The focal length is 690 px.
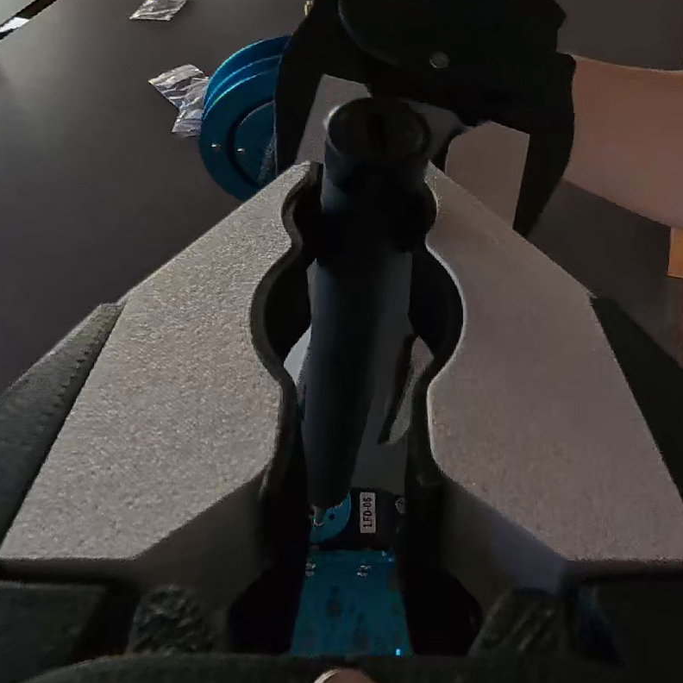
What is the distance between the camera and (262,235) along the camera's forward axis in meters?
0.11

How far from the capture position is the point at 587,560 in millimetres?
67

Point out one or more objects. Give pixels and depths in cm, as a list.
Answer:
- black screwdriver (350,343): 14.5 cm

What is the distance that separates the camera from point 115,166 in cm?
48.7

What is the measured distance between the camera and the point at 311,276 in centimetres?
13.6

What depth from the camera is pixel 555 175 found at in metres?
0.21

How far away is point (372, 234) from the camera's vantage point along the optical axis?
0.387 feet
